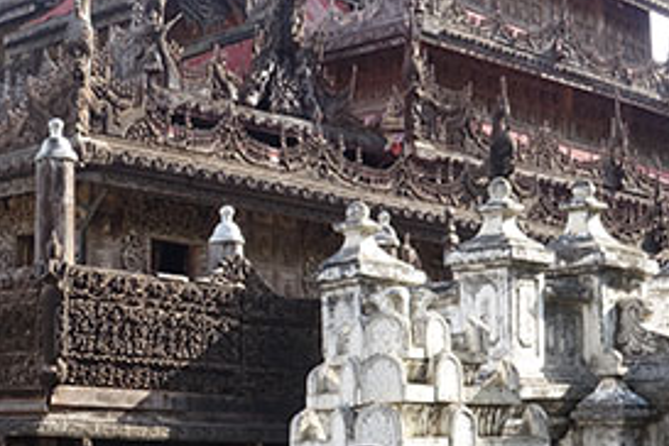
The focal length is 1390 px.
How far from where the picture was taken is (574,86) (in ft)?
93.5

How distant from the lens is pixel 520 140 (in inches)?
964

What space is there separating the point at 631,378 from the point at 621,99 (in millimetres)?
18897

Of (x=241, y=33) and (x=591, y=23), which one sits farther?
(x=591, y=23)

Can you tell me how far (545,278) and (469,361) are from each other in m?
1.33

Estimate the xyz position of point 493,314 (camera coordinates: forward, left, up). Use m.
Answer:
(11.16, -1.27, -0.74)

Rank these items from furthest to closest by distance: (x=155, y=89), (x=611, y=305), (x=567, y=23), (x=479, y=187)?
(x=567, y=23)
(x=479, y=187)
(x=155, y=89)
(x=611, y=305)

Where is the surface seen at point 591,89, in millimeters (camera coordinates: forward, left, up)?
(28693, -5255, 2731)

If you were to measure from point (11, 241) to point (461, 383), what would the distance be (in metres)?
9.41

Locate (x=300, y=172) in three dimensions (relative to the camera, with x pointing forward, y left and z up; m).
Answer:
(16.60, 0.41, 0.60)

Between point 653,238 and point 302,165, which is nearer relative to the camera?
point 302,165

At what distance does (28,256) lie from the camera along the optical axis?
56.7 ft

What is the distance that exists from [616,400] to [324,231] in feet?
24.5

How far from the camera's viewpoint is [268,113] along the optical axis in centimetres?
1886

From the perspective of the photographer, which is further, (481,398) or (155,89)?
(155,89)

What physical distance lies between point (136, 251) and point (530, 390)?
6.58 m

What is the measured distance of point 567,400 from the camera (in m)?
11.1

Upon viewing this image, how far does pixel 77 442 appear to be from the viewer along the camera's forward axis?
12656 millimetres

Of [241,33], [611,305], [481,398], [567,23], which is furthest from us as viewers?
[567,23]

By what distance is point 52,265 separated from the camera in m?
12.1

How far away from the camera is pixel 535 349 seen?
11174mm

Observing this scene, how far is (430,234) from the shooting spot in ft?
59.8

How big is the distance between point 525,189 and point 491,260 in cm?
923
